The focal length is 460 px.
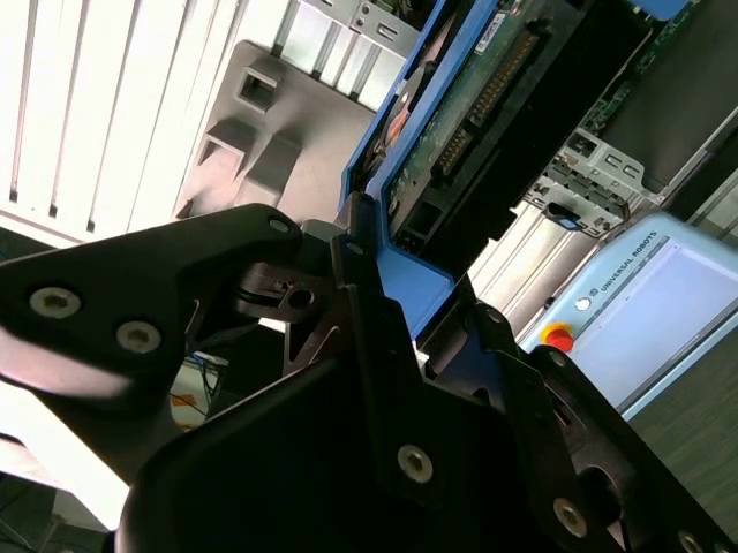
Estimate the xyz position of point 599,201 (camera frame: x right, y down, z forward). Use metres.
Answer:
(0.176, -0.056, 0.346)

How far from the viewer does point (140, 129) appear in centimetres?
44.6

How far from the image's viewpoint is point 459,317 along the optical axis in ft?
0.434

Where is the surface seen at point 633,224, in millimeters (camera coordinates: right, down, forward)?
(271, -51, 463)

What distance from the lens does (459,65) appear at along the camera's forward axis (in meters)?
0.141

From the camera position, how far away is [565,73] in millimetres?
111

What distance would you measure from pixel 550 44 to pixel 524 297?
474 mm

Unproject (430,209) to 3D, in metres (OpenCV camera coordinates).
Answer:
(0.018, -0.019, 0.133)

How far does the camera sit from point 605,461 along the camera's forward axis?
0.100m

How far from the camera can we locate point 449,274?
0.136 meters

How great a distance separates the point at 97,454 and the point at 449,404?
0.059 metres

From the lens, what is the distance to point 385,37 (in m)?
0.250

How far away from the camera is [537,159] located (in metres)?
0.121

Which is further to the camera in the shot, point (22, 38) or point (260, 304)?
point (22, 38)

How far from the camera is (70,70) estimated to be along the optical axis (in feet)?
1.369

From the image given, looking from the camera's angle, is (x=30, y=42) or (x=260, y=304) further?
(x=30, y=42)

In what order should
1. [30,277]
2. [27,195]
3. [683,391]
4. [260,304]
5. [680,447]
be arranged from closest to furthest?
1. [30,277]
2. [260,304]
3. [27,195]
4. [683,391]
5. [680,447]

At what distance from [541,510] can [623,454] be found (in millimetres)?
39

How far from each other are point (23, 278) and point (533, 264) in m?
0.521

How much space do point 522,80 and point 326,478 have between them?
0.103 metres

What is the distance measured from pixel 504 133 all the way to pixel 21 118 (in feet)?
1.659

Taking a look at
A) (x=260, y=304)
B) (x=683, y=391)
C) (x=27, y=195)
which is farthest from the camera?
(x=683, y=391)

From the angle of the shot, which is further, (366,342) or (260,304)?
(260,304)
